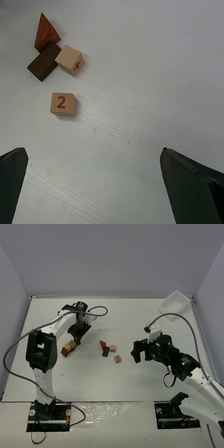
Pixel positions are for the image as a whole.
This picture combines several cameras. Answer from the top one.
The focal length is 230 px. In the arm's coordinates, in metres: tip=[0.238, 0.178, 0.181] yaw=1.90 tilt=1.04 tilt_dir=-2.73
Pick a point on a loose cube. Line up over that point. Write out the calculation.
Loose cube: at (62, 103)
Where the gripper would land: (112, 158)
Gap right in the image: about -0.066 m
Gap up in the image: about 0.078 m
Image right, in the arm's axes = (cos(yaw), sin(yaw)) = (cos(1.90), sin(1.90)) = (-0.323, 0.946)
Image up, in the arm's axes = (-sin(yaw), cos(yaw)) = (-0.946, -0.323)
Move = gap right * image right + gap up * image up = -0.066 * (-0.323, 0.946) + 0.078 * (-0.946, -0.323) = (-0.052, -0.088) m
Goal = tip + move = (0.238, 0.178) + (-0.052, -0.088) = (0.186, 0.090) m
Length of the move = sqrt((-0.052)^2 + (-0.088)^2) = 0.102 m
Lined up before moving (within 0.02 m)? 0.102 >= 0.02, so no
